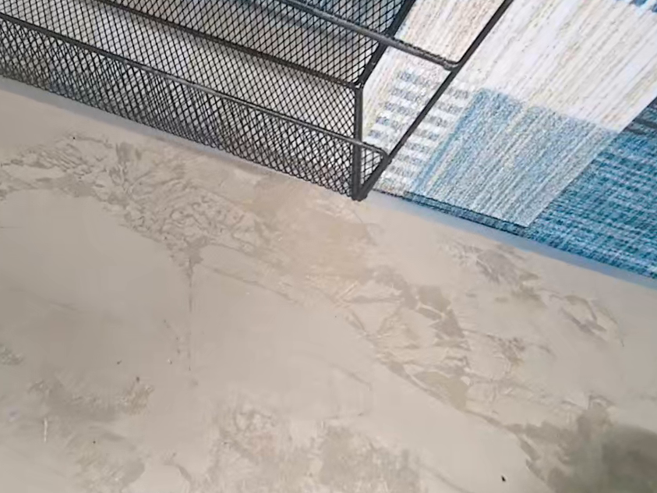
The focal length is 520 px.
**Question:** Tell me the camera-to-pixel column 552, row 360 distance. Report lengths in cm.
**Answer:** It's about 48.9 cm away.

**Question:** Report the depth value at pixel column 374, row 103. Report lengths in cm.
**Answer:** It's about 50.1 cm away.

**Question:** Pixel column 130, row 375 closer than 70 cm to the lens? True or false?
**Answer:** true

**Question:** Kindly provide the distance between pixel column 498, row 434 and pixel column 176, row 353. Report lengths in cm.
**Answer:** They're about 23.7 cm apart.

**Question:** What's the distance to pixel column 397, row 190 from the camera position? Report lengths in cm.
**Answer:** Estimated at 56.7 cm.

